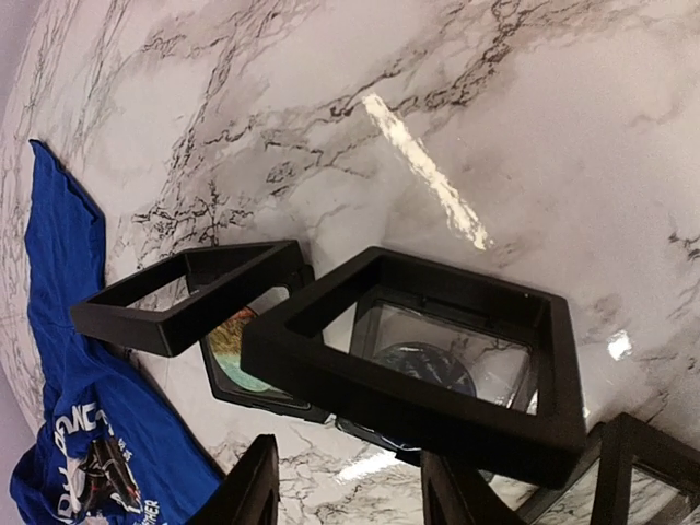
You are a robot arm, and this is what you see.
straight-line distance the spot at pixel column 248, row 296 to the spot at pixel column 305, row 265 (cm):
3.6
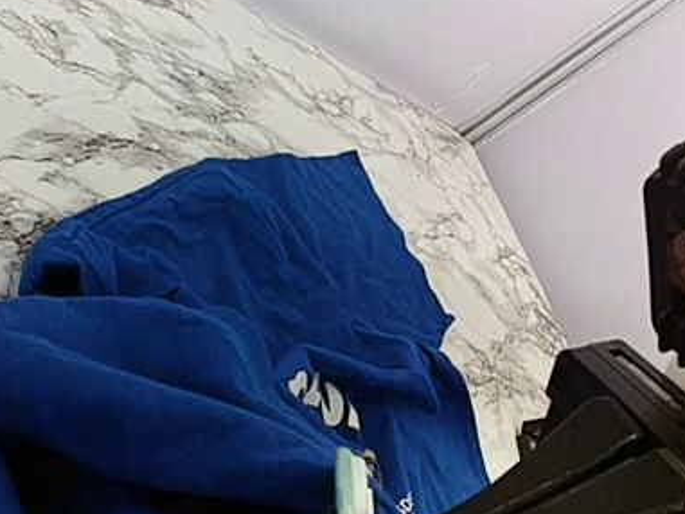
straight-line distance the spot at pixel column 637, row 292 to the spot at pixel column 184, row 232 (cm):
63.6
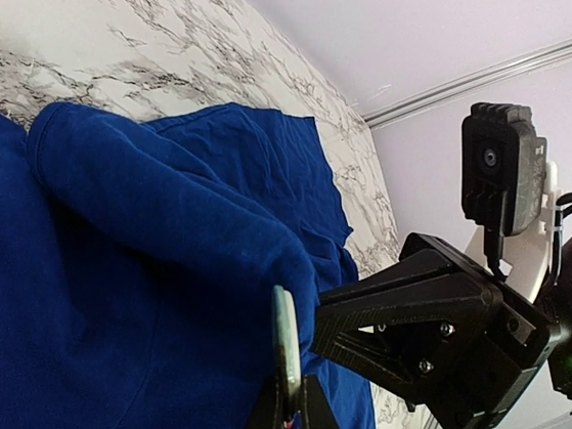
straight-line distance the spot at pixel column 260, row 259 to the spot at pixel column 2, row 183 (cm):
12.9
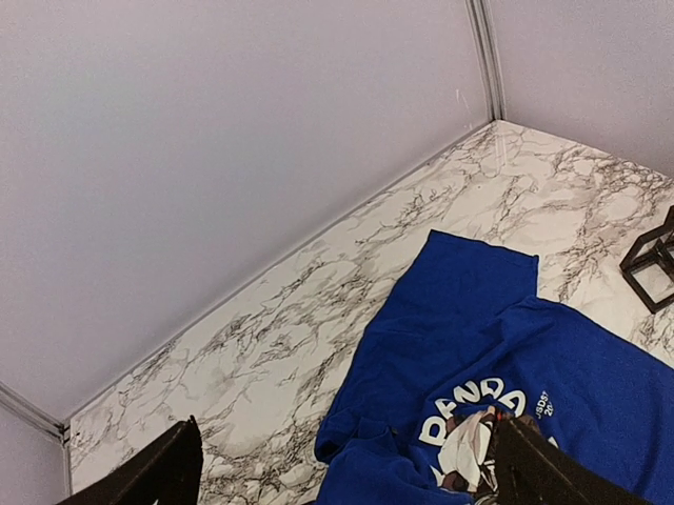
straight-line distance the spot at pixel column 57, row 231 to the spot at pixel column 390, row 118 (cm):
59.9
